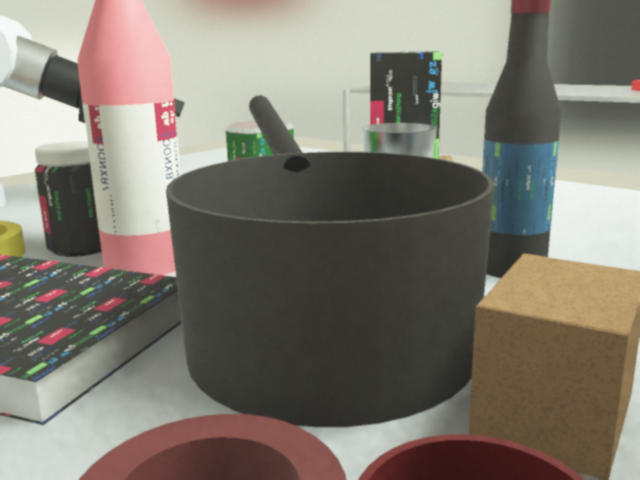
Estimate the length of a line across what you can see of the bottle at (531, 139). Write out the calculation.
Real size ≈ 5.9 cm
Edges: (484, 136), (558, 141)
Size in pixels = √((558 - 484)² + (141 - 136)²) = 74 px
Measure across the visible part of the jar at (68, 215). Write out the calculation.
Real size ≈ 11.0 cm
Edges: (59, 142), (74, 256)
Size in pixels = √((74 - 59)² + (256 - 142)²) = 115 px
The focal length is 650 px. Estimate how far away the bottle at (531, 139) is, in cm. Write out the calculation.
Depth = focal length × real size / size in pixels = 650 × 5.9 / 74 = 51.8 cm
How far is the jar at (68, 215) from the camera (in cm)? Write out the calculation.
Depth = focal length × real size / size in pixels = 650 × 11.0 / 115 = 62.2 cm
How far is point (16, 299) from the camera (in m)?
0.455
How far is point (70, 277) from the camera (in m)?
0.495
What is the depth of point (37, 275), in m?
0.501
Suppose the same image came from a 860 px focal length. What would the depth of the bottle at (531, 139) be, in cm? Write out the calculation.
Depth = focal length × real size / size in pixels = 860 × 5.9 / 74 = 68.6 cm
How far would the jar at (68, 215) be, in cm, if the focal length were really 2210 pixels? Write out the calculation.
Depth = focal length × real size / size in pixels = 2210 × 11.0 / 115 = 211.4 cm
